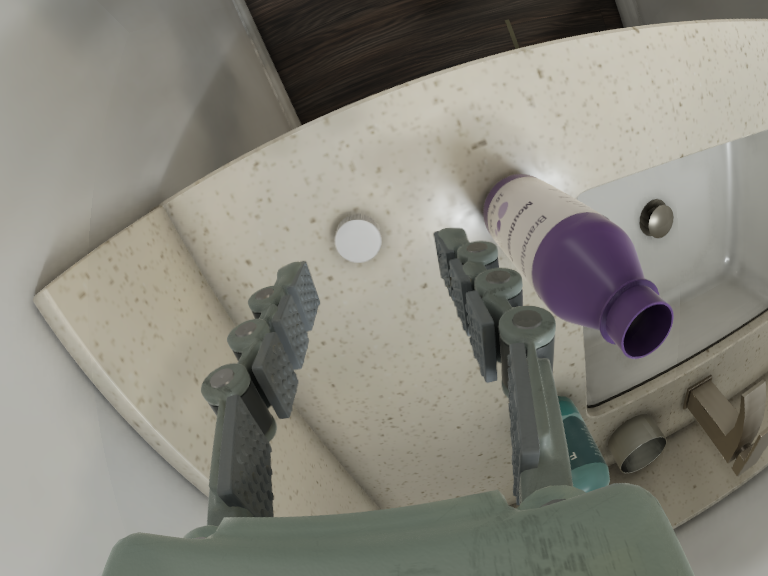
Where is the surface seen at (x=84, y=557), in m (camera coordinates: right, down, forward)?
(-0.166, 0.149, 0.123)

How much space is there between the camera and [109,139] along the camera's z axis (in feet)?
0.855

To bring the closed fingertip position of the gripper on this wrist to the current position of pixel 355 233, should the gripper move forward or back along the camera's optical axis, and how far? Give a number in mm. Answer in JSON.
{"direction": "forward", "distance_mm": 150}

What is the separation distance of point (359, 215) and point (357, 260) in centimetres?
3.7

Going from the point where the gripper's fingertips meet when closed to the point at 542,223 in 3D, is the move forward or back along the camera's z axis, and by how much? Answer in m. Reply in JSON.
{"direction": "forward", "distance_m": 0.059}

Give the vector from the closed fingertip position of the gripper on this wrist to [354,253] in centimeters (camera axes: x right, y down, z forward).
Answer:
(-2.1, -2.8, 15.8)

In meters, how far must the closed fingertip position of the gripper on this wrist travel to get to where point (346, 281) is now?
0.191

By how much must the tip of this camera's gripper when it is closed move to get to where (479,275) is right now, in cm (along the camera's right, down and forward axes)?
(3.3, -0.4, -3.4)

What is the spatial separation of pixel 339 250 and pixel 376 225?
0.036 m

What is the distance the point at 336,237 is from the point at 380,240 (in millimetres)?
36

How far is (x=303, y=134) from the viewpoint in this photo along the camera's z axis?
275mm

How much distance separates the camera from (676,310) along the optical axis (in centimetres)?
52.1

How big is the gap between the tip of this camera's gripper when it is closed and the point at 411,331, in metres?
0.223

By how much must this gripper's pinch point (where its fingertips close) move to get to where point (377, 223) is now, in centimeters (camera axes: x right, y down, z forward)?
(-0.2, -5.4, 16.4)

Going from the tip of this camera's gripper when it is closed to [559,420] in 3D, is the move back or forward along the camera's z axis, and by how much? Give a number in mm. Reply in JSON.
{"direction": "back", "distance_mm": 80}

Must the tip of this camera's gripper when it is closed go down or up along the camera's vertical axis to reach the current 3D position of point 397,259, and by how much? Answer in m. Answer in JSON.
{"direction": "up", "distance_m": 0.025}

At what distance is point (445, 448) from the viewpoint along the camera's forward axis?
0.457 meters

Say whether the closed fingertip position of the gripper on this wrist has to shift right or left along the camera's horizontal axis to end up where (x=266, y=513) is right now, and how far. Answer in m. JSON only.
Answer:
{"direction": "left", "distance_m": 0.024}

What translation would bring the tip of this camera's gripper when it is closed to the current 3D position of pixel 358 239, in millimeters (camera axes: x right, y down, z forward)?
(-17, -39, 153)

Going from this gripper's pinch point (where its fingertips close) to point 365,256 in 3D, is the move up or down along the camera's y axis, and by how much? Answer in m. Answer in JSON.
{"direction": "up", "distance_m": 0.026}
